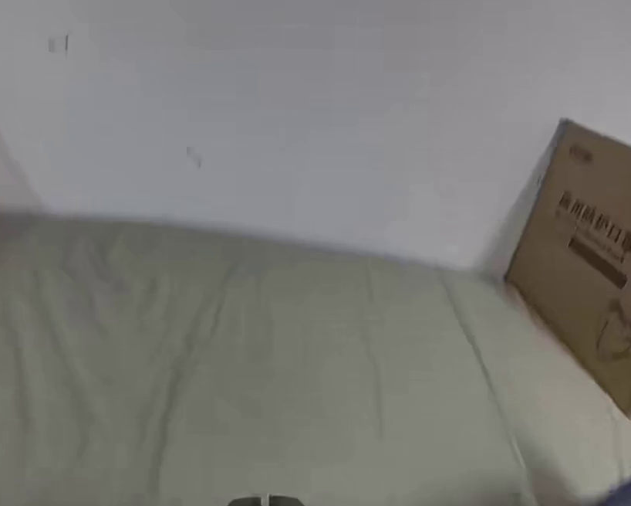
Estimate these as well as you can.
In this photo, of point 421,280 and point 87,118, the one closer to the camera is point 87,118.
In camera coordinates, point 173,149 has a depth of 937 mm.
The difference in camera distance, point 48,245 minus point 45,465, is 419 mm.
Of point 610,237 and point 540,115, the more remote from the camera is point 540,115.
As the crow flies, point 48,245 to point 610,237 is 1227 mm.
